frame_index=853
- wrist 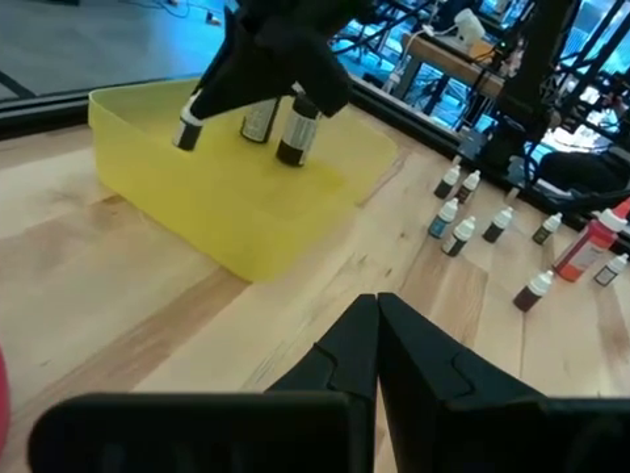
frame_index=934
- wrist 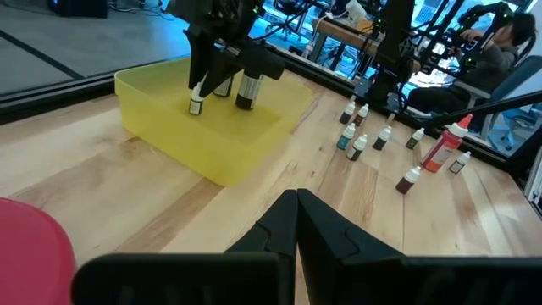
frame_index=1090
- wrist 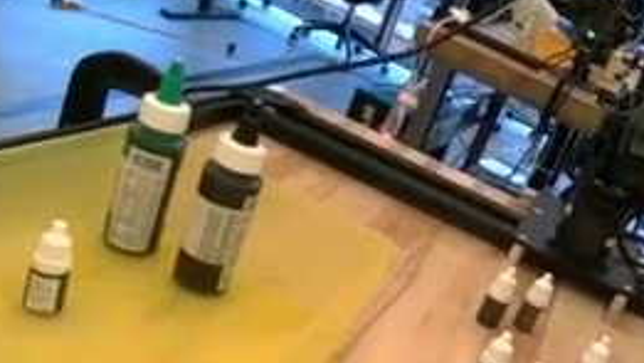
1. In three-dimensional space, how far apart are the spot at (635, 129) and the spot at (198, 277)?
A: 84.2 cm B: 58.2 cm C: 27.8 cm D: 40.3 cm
D
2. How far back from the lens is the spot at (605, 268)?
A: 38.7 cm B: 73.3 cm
B
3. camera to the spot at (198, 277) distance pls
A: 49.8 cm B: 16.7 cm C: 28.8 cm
A
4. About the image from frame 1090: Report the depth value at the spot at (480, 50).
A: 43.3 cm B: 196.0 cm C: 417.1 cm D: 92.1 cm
B
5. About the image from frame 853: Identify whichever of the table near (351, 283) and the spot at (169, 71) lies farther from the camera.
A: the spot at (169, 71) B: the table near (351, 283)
A
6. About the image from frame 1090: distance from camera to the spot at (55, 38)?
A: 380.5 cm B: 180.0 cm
A
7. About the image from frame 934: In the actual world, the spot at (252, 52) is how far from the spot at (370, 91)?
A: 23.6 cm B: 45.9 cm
B
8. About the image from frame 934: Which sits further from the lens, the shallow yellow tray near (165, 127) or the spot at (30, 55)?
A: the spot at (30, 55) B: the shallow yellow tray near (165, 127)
A
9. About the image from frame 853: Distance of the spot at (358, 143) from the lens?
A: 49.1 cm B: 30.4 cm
A
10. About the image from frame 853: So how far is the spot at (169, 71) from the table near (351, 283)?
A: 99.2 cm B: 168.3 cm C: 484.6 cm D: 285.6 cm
D
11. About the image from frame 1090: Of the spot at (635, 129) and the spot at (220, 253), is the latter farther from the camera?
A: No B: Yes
A
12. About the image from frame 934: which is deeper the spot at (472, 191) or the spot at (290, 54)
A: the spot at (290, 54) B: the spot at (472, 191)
A
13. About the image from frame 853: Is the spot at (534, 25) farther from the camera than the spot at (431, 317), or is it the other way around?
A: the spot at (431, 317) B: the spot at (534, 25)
B
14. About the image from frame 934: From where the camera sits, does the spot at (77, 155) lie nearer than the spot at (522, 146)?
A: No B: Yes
B
